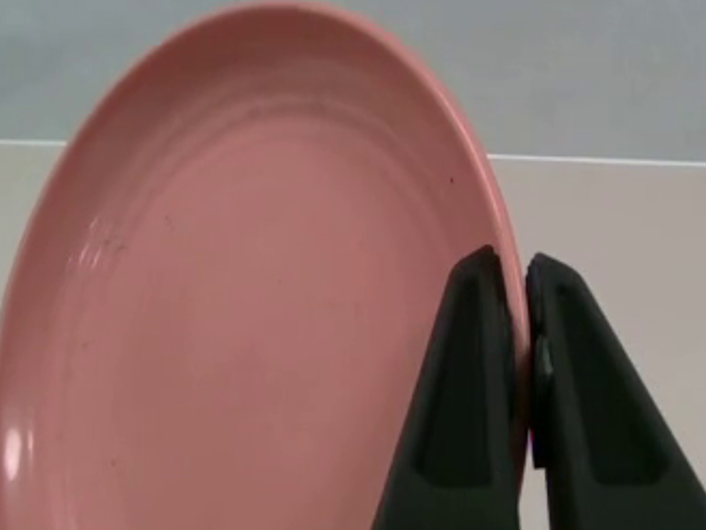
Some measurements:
Comparing the point at <273, 498> with the point at <7, 249>, the object at greater depth is the point at <7, 249>.
The direct distance between the point at <65, 443> and the point at <593, 24> works out to 22.7 inches.
Of the two, the point at <65, 443> and the point at <593, 24>, the farther is the point at <593, 24>.
Seen from the camera, the point at <479, 80> lies at a depth of 27.7 inches.
